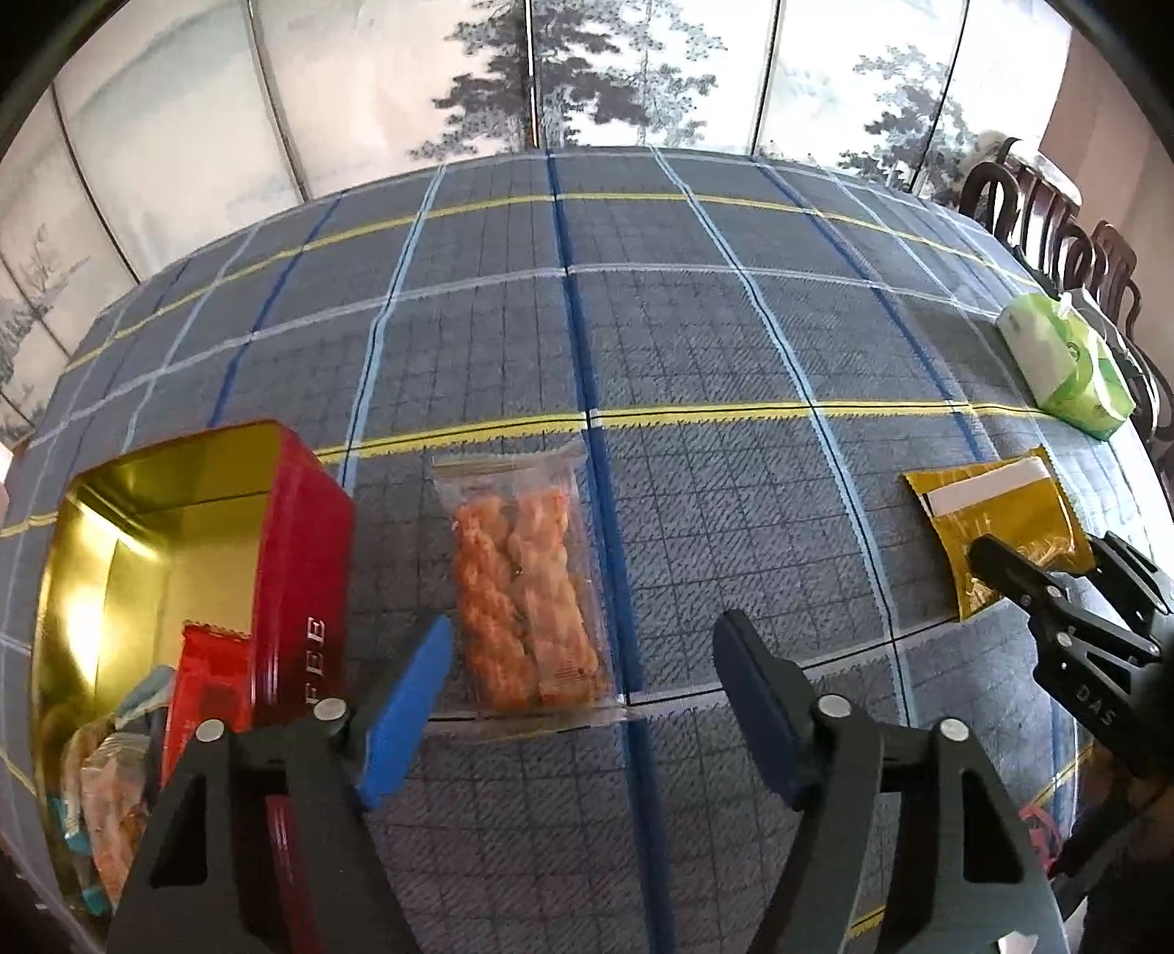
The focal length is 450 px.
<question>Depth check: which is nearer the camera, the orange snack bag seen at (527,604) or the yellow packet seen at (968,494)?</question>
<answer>the orange snack bag</answer>
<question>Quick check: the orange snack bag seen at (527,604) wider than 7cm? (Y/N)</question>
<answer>N</answer>
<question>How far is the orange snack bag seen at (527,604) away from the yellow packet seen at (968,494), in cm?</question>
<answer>around 20.2cm</answer>
